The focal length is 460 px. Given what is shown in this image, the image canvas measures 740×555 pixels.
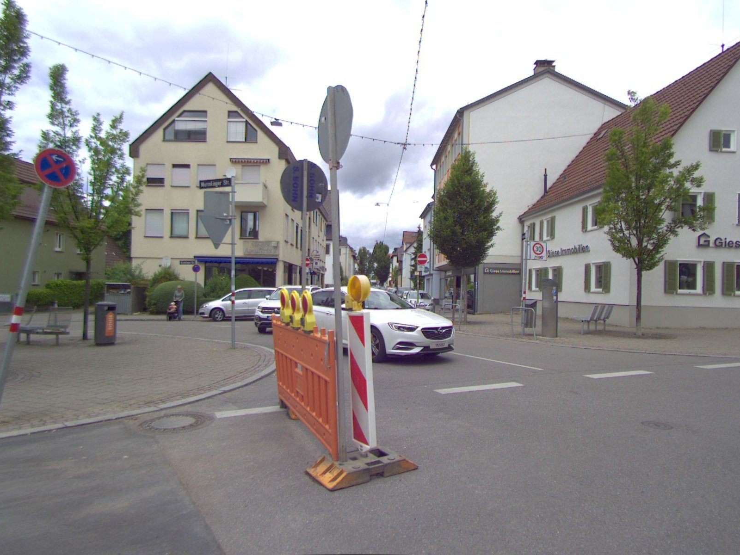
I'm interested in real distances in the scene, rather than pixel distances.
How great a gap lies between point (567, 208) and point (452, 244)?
22.3ft

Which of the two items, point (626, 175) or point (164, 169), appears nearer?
point (626, 175)

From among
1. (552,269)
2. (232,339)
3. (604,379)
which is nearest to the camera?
(604,379)

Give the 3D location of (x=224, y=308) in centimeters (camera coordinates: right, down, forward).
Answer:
(-703, 142, 2166)

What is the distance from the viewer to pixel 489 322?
58.6 feet

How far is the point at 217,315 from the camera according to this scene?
850 inches

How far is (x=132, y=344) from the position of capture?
11.0 meters

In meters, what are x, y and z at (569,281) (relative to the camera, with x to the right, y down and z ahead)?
(9.24, 0.21, 21.45)

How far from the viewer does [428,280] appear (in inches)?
1810

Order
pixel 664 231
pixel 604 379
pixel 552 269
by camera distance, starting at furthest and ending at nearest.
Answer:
pixel 552 269 > pixel 664 231 > pixel 604 379

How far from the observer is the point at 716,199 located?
57.6 ft

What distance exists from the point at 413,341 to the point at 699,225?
11.2 meters

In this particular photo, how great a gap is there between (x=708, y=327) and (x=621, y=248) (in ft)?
14.5

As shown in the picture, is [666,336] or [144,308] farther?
[144,308]

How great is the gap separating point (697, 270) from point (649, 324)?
2.99 m

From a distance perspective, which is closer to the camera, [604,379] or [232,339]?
[604,379]

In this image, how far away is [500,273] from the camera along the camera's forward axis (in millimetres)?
27311

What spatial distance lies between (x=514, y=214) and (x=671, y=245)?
10594mm

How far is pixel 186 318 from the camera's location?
2110cm

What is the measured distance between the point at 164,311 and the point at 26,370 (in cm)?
1921

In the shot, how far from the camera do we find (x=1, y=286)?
1139 inches

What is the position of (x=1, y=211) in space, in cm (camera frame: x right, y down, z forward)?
(-573, -98, 693)

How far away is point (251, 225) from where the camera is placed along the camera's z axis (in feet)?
95.4
